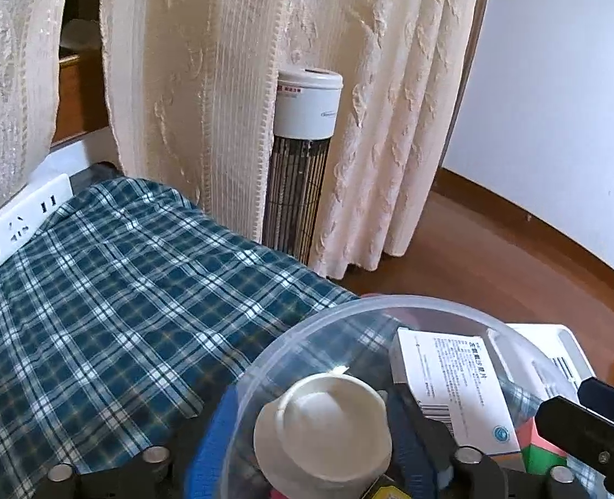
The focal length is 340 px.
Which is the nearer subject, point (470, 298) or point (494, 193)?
point (470, 298)

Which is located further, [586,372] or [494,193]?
[494,193]

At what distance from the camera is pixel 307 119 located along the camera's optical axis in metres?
0.459

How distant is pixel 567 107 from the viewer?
5.099 feet

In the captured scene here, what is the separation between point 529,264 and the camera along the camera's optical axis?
1.770m

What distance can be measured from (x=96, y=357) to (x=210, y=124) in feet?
1.032

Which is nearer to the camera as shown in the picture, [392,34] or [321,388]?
[321,388]

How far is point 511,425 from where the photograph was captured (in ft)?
0.461

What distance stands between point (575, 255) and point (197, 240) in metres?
2.598

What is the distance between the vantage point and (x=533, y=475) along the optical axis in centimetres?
5.7

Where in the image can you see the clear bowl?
[253, 367]

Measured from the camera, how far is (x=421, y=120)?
3.627 ft

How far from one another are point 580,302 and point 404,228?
133.7cm

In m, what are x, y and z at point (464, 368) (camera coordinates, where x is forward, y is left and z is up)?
(0.171, -0.091, -0.066)

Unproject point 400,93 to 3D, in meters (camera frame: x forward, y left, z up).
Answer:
(0.931, -0.278, 0.484)

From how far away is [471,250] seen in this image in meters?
1.750

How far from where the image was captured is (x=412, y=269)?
1.506 m

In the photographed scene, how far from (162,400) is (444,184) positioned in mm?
2498
